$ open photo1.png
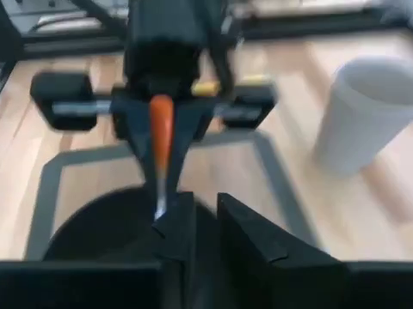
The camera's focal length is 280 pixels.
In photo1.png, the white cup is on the right.
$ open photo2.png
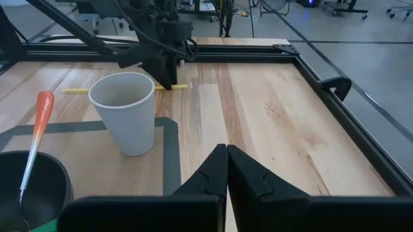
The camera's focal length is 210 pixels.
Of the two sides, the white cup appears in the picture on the left.
